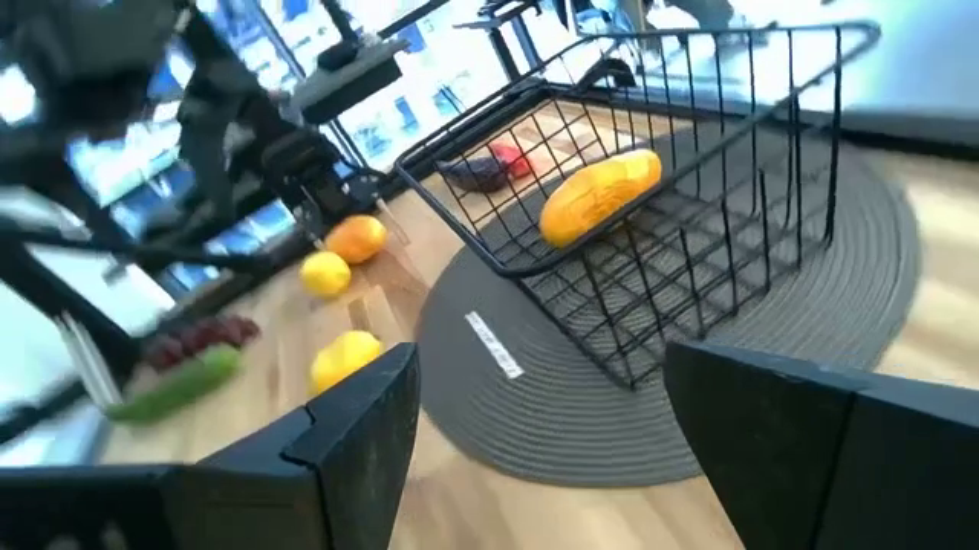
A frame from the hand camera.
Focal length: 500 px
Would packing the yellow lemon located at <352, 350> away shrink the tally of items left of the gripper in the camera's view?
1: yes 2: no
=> 1
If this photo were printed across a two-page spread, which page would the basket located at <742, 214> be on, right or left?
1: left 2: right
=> 2
